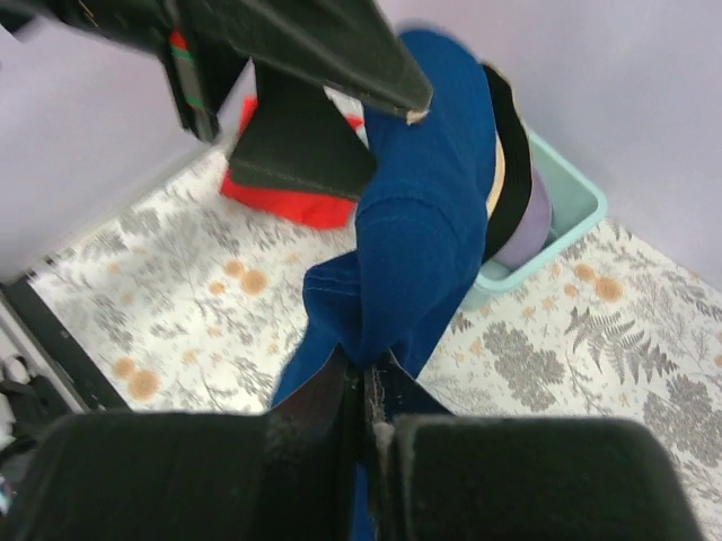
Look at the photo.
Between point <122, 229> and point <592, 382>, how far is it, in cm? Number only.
73.8
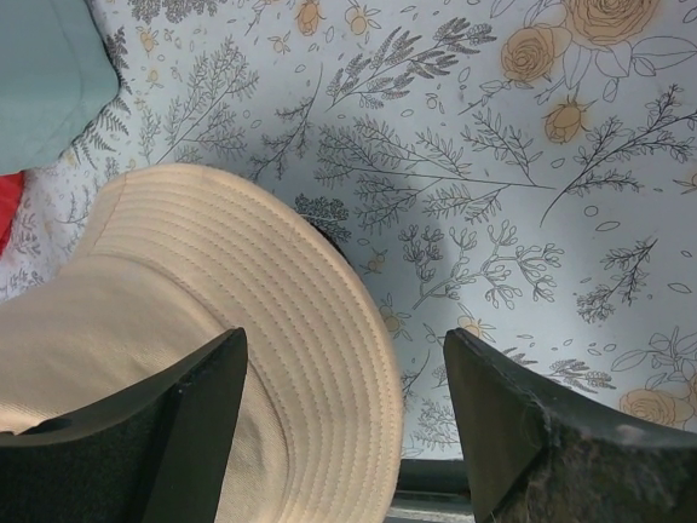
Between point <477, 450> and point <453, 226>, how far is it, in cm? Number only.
19.3
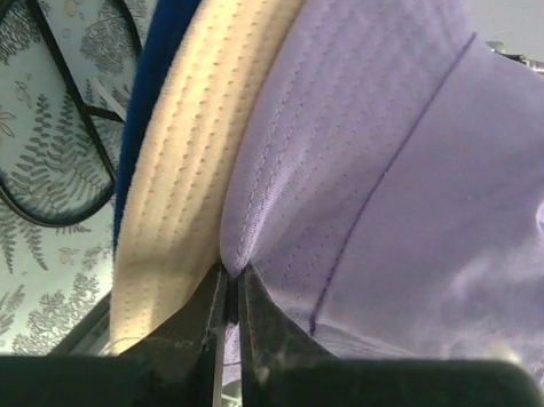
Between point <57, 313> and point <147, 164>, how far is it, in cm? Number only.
21.0
